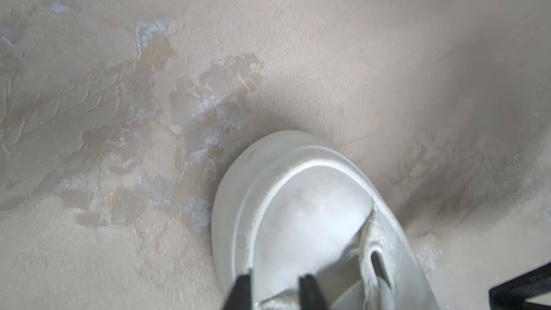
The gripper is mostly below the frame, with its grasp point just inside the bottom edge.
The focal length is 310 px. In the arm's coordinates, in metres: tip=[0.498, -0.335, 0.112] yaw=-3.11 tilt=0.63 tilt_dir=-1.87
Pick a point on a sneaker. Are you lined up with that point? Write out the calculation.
Sneaker: at (304, 218)
Where the gripper would land if it went straight down: (250, 253)
Error right in the picture: about 0.022 m
Error up in the picture: about 0.014 m
Picture right, in the arm's axes = (cos(yaw), sin(yaw)) = (cos(-3.11), sin(-3.11)) = (-1.000, -0.032)
Picture up, in the arm's axes = (-sin(yaw), cos(yaw)) = (0.032, -1.000)
Move = error right * picture right + error up * picture up = 0.022 * (-1.000, -0.032) + 0.014 * (0.032, -1.000) = (-0.022, -0.015) m
Target = tip + move = (0.498, -0.335) + (-0.022, -0.015) = (0.476, -0.350) m
Distance to move = sqrt((-0.022)^2 + (-0.015)^2) = 0.027 m
Lined up (within 0.02 m)? 0.027 >= 0.02, so no
